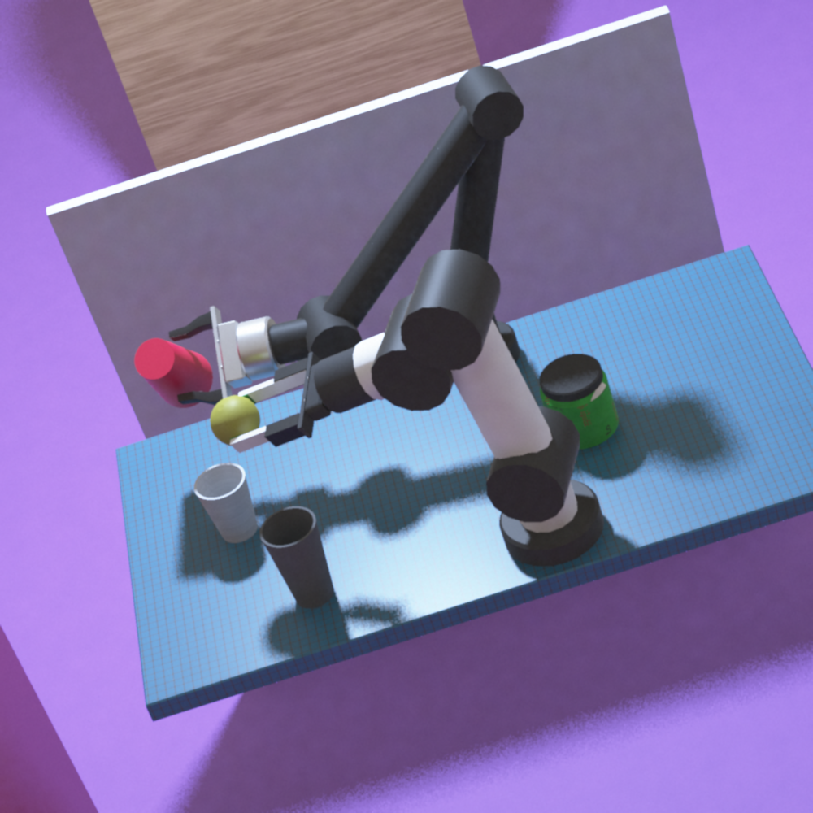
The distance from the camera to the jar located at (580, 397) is 9.8 feet.
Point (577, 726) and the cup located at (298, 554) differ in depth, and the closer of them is the cup located at (298, 554).
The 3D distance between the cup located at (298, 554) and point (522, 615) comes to 3.8 feet.
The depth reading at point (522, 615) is 13.1 feet.
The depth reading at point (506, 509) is 9.4 feet.
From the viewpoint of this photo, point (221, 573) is 10.0 feet away.
